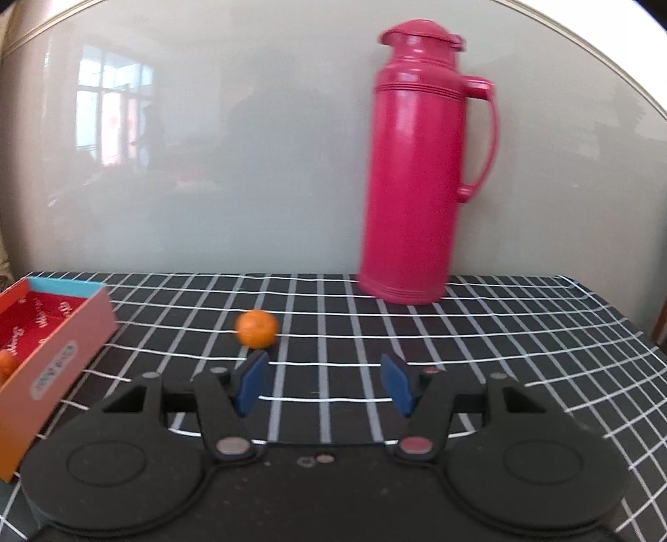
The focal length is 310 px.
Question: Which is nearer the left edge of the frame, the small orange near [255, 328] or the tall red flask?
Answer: The small orange.

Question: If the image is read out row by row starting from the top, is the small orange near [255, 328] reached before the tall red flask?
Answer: No.

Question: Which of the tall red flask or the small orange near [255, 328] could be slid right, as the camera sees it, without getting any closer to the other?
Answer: The tall red flask.

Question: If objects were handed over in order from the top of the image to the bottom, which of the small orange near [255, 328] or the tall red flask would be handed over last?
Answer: The small orange.

